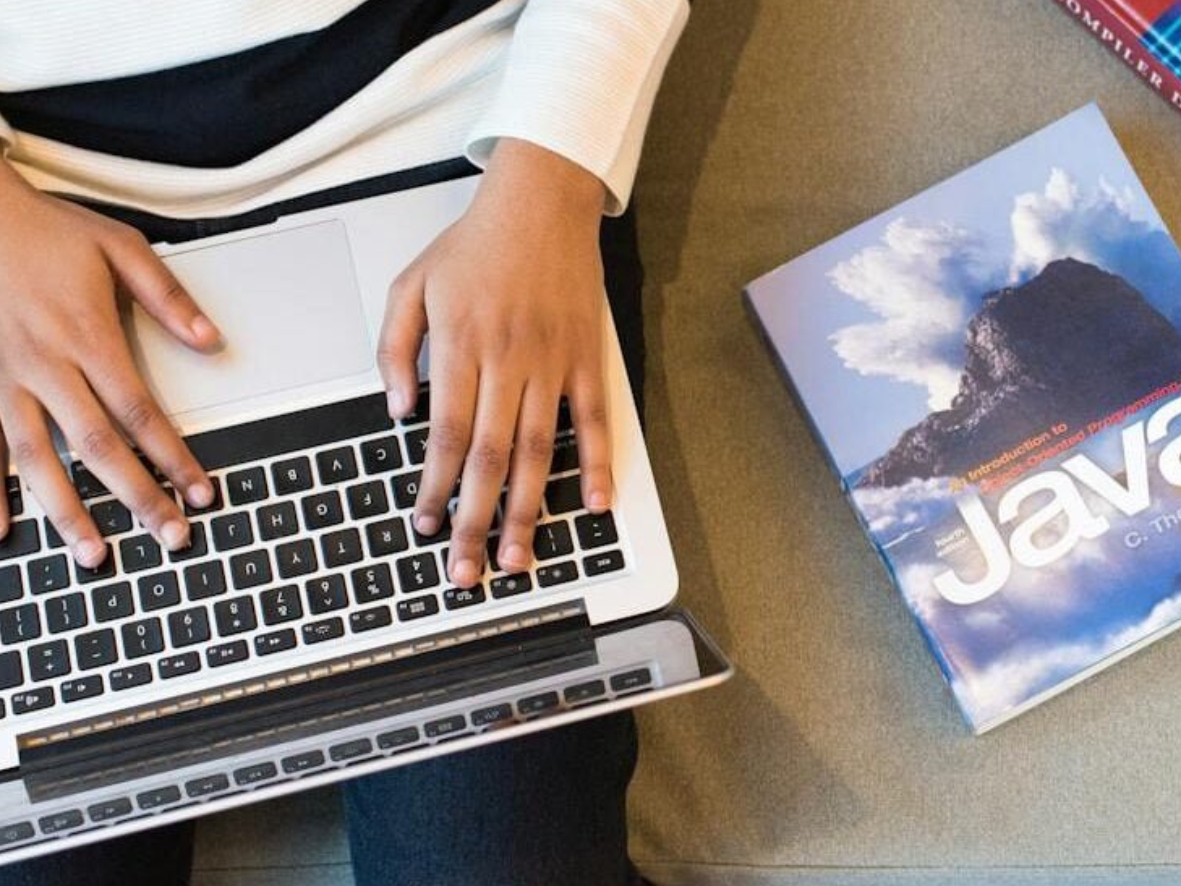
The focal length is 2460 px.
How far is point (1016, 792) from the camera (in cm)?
115.5
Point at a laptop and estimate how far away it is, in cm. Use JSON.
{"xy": [248, 588], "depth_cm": 104.4}
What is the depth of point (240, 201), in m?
1.123
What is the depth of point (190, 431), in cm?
106.6
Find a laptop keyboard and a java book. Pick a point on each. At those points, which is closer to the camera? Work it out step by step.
Laptop keyboard: at (235, 566), depth ≈ 104.6 cm
Java book: at (1039, 418), depth ≈ 117.1 cm
Depths: 104.6 < 117.1
Closer: laptop keyboard
